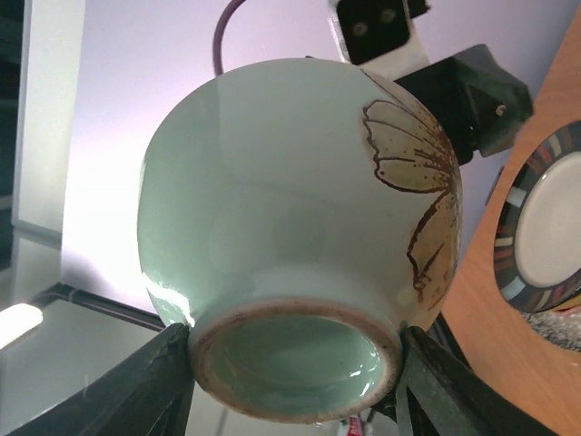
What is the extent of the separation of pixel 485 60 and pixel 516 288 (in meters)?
0.347

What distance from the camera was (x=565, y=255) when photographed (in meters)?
0.377

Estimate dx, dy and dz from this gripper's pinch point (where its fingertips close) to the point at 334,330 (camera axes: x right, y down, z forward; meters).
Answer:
(0.009, -0.005, -0.009)

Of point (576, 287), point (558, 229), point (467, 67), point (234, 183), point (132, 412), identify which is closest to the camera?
point (132, 412)

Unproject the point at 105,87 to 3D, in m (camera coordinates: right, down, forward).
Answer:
(-0.434, -0.302, 0.828)

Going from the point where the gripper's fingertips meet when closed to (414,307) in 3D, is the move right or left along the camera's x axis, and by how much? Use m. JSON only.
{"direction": "right", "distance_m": 0.029}

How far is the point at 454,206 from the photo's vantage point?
0.315 ft

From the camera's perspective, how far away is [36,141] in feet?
3.446

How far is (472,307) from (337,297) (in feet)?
2.130

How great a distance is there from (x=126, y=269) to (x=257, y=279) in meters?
0.982

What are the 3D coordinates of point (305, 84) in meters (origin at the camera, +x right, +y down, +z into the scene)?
(0.004, -0.034, 0.090)

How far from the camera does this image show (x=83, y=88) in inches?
33.13

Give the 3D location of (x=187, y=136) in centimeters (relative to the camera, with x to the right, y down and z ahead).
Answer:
(-2.7, -2.1, 9.3)

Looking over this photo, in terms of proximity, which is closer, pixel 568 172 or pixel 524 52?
pixel 568 172

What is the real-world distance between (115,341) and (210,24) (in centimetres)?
93.1

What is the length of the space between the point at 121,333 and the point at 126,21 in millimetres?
846

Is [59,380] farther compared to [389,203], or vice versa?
[59,380]

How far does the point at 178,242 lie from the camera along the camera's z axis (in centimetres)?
8.6

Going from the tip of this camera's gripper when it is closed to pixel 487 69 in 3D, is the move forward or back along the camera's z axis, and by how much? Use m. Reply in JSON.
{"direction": "forward", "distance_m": 0.082}

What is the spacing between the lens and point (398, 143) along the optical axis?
88mm

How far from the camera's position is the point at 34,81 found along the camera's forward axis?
39.21 inches

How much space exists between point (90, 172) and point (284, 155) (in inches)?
37.91

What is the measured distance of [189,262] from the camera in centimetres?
8.3

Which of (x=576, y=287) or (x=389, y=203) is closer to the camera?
(x=389, y=203)

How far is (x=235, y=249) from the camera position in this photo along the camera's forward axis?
78 mm

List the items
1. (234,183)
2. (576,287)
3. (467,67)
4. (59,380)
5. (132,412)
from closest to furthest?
(132,412) < (234,183) < (467,67) < (576,287) < (59,380)

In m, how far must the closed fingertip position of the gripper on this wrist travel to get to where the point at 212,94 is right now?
0.069
